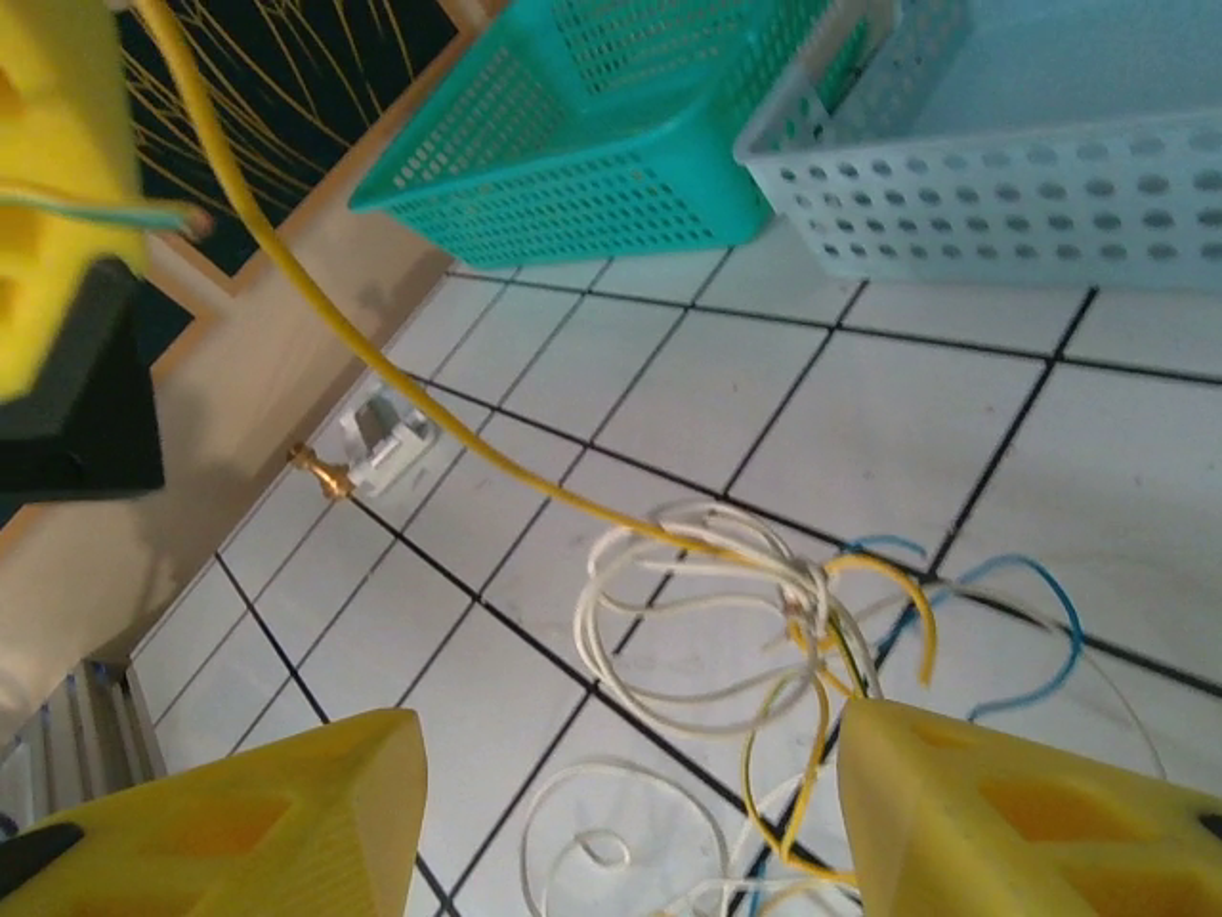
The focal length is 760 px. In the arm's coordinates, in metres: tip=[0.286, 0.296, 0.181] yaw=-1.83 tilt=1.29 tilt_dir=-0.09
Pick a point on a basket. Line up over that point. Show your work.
Basket: at (1020, 142)
Where the gripper would land: below the picture
Gap right in the picture ≈ 0.108 m
Gap up in the picture ≈ 0.208 m
Picture right, in the arm's axes = (cos(yaw), sin(yaw)) = (cos(-1.83), sin(-1.83)) = (-0.256, -0.967)
Picture up, in the arm's axes = (-sin(yaw), cos(yaw)) = (0.967, -0.256)
Move = gap right · picture right + gap up · picture up = 0.108 · (-0.256, -0.967) + 0.208 · (0.967, -0.256) = (0.173, -0.158) m
Goal = tip + move = (0.286, 0.296) + (0.173, -0.158) = (0.459, 0.138) m
Distance to move = √(0.173² + (-0.158)²) = 0.234 m
Already lined up (within 0.02 m)? 0.234 ≥ 0.02, so no
